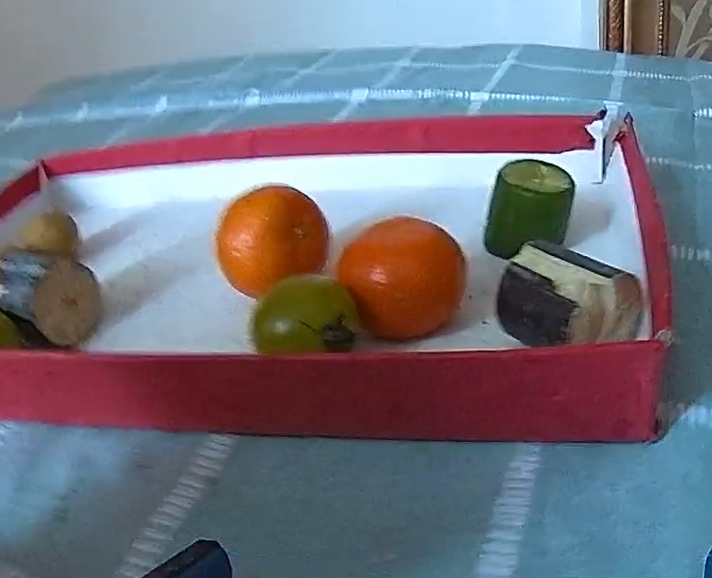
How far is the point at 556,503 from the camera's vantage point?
0.587 feet

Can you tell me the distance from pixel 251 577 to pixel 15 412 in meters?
0.117

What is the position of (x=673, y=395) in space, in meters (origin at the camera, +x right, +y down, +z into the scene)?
(0.096, 0.031, 0.208)

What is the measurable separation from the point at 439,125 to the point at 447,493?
21.1 cm

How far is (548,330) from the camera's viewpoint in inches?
8.30

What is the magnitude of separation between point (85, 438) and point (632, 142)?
9.83 inches

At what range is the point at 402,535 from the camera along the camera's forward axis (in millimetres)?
178

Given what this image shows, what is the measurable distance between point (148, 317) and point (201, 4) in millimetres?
739

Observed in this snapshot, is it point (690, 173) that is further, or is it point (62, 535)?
point (690, 173)

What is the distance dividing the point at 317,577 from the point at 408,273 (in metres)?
0.105

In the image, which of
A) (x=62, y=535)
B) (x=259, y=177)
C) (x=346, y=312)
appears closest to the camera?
(x=62, y=535)

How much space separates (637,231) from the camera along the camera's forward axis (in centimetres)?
26.4

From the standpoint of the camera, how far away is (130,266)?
12.97 inches

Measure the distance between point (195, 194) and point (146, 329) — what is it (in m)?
0.124

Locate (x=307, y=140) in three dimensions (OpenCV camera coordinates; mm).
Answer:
(-25, -75, 367)

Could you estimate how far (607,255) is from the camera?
11.01 inches

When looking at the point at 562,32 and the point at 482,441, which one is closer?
the point at 482,441

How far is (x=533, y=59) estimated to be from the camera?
23.03 inches

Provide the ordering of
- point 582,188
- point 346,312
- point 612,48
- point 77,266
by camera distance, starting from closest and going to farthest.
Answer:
1. point 346,312
2. point 77,266
3. point 582,188
4. point 612,48

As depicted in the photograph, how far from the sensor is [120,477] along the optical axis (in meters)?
0.212

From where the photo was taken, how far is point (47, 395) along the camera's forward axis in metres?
0.225

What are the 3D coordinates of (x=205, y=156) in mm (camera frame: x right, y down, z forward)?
(-80, -71, 381)
